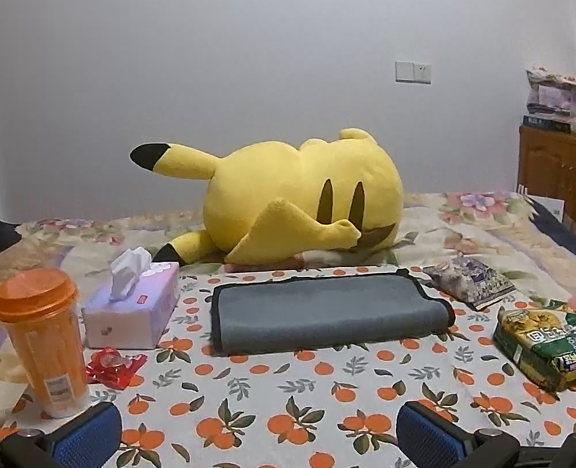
Is the spot at pixel (548, 291) nearer to the camera than the spot at pixel (445, 111), or the other way round?
Answer:
spot at pixel (548, 291)
Is the spot at pixel (154, 201) nearer to the camera than the spot at pixel (284, 424), or the other way round?
Answer:
spot at pixel (284, 424)
Is the spot at pixel (416, 415) nearer to the camera than the spot at pixel (447, 190), or the other way round?
Answer:
spot at pixel (416, 415)
What is the direct line distance between the spot at pixel (548, 291) and the spot at pixel (416, 415)? In metres, please. Digits only.
Answer:
0.70
Camera-to-spot at pixel (42, 197) range? In metres, please. Digits only.
Answer:
1.80
